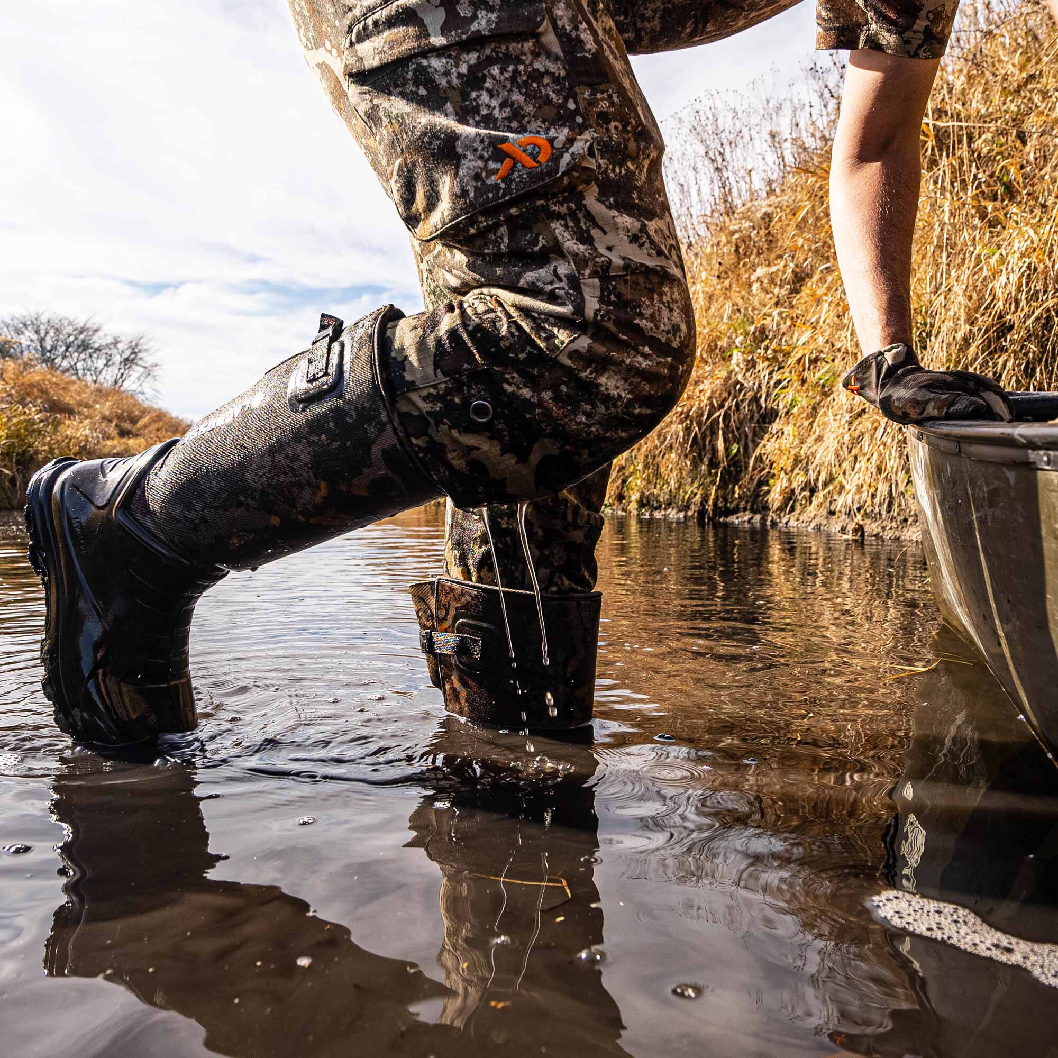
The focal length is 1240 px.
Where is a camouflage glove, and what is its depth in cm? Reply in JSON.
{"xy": [923, 389], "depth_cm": 111.0}
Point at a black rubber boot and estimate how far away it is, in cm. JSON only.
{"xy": [204, 528], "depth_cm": 106.0}
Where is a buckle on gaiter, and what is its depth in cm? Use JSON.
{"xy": [318, 365], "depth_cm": 102.1}
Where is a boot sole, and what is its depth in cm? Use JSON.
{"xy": [53, 593], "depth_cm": 113.8}
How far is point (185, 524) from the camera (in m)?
1.066
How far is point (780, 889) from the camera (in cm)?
88.1
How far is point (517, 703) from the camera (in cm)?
120.9
